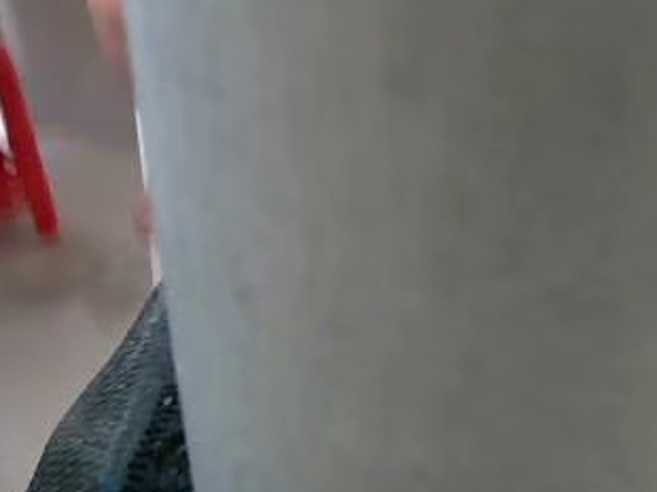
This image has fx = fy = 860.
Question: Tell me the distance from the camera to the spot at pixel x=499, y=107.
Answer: around 4.4 cm

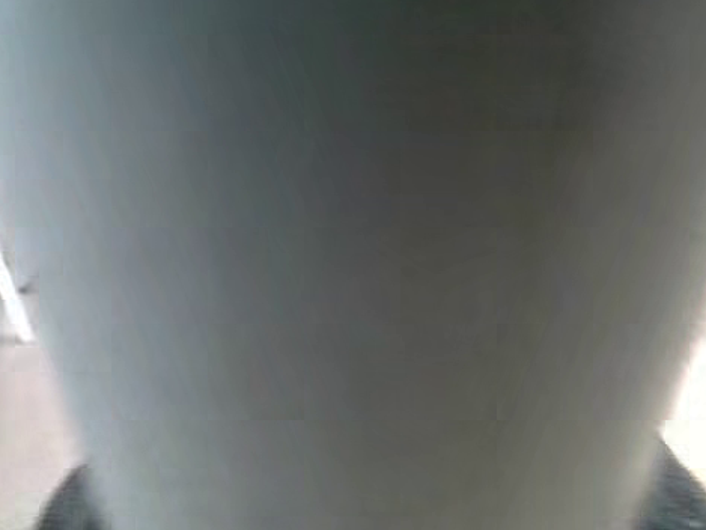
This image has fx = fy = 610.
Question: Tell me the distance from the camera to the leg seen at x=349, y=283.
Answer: around 4.9 cm

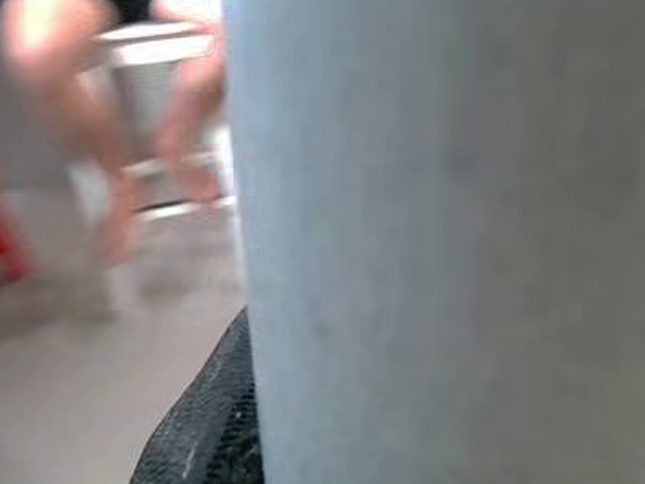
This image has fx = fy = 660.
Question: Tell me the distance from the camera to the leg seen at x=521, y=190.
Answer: around 4.6 cm

